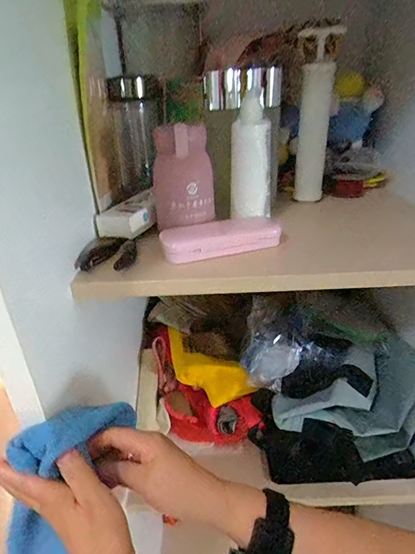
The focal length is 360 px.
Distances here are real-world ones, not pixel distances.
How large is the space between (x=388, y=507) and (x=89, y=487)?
497 mm

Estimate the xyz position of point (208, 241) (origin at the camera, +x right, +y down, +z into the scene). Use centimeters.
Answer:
(0.1, -4.1, 41.8)

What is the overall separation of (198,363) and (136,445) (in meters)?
0.288

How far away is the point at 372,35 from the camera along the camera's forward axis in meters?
0.441

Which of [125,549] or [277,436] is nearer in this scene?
[125,549]

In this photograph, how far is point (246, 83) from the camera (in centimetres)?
49.2

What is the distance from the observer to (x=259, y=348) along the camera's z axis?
0.613m

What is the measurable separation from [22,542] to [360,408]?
0.475 metres

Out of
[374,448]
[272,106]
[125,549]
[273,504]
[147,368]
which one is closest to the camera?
[125,549]

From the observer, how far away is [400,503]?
55.9 centimetres

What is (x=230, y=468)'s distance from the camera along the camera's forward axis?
0.618 m

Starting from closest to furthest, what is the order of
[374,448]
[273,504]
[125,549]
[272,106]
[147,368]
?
[125,549], [273,504], [272,106], [374,448], [147,368]

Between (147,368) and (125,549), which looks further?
(147,368)

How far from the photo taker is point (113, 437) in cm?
34.2

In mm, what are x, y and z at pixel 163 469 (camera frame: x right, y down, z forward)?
(-40, 172, 326)

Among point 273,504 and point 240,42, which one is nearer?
point 273,504

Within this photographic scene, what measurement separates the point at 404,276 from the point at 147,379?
0.482 meters

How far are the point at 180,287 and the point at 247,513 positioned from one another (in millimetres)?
216

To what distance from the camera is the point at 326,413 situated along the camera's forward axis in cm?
56.5

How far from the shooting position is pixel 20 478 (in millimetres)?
308

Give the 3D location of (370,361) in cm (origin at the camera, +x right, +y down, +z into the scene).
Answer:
(26.3, 13.6, 58.6)

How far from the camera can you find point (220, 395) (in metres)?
0.604

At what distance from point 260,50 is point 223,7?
0.087 m
